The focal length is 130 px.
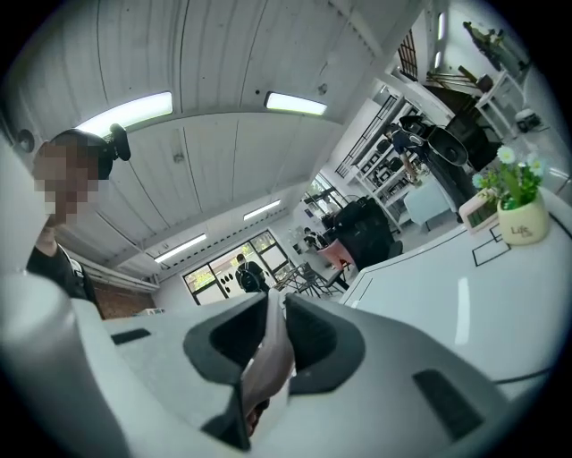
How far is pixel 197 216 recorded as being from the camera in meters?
2.506

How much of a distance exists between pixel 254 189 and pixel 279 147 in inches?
43.79

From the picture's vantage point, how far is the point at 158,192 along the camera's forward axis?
152.5 centimetres

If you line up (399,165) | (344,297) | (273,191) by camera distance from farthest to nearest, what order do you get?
1. (273,191)
2. (399,165)
3. (344,297)

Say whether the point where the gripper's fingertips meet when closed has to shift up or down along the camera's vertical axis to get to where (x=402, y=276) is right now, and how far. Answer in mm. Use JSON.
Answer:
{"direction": "down", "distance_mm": 108}

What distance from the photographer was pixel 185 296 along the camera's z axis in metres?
3.335

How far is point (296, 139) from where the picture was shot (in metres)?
2.455

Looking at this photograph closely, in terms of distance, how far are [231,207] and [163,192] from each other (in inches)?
55.89

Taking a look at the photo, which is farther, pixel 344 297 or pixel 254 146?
pixel 254 146

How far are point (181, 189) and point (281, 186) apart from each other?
7.854 feet

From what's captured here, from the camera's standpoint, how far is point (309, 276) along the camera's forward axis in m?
2.435

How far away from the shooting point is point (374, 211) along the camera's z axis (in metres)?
0.918

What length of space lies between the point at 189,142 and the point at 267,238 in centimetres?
405.8

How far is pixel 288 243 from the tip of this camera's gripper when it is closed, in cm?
466.5

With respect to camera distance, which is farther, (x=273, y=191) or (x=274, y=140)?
(x=273, y=191)

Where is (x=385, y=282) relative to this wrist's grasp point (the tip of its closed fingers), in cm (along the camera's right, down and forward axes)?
(39.6, 14.4, 29.8)

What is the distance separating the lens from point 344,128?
2.663 meters

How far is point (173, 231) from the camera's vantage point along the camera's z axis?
87.92 inches

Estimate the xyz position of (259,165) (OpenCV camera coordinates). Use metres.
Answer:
(-0.404, -1.246, 2.521)

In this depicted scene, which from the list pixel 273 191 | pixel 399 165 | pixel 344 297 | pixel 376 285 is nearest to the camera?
pixel 376 285

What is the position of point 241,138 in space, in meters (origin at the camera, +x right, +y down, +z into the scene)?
(-0.569, -1.349, 1.755)

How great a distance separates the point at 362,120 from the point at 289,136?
244.44 inches

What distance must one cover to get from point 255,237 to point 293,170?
2.727 metres

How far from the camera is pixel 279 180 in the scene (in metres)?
3.405

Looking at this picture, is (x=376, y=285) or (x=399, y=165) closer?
(x=376, y=285)

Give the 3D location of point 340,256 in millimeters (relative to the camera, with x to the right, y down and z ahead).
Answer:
(1087, 498, 2302)

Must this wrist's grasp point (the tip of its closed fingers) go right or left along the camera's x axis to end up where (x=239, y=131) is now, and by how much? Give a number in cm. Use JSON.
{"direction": "left", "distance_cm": 56.0}
